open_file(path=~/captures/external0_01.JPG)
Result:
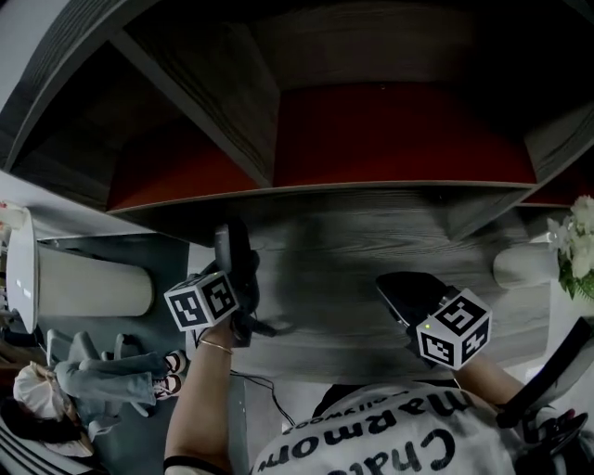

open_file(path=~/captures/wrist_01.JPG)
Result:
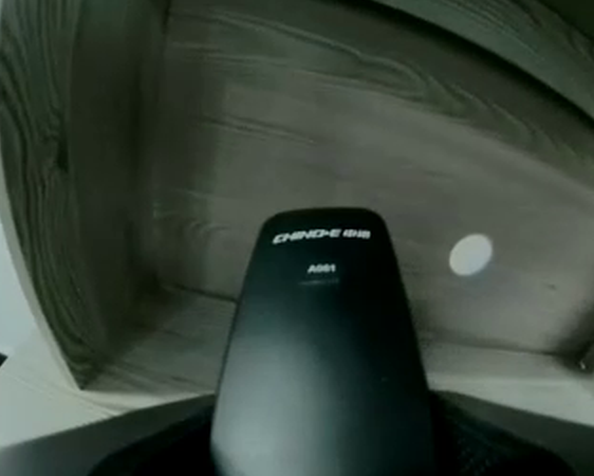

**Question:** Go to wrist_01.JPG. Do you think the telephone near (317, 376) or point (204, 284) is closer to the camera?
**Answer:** The telephone near (317, 376)

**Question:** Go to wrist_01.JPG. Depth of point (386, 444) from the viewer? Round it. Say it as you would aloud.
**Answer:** Three inches

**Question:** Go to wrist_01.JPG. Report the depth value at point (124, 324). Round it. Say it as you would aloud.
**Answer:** Nine inches

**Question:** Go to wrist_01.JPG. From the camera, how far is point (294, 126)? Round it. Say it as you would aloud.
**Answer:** Eight inches

